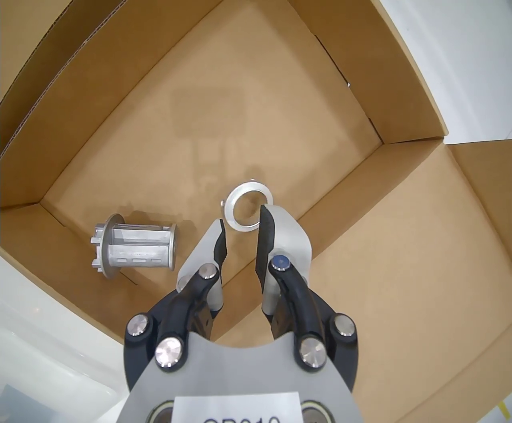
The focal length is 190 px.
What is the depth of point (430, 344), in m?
0.17
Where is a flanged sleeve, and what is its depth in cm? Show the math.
Position in the image: (135, 249)
Opposite edges: (95, 246), (175, 246)
Span in pixels = 175 − 95 = 80 px
Physical span ≈ 6.5 cm
Distance from the camera = focal length × physical span / span in pixels = 190 × 6.5 / 80 = 15.4 cm
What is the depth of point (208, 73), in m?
0.18
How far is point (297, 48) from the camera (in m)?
0.18
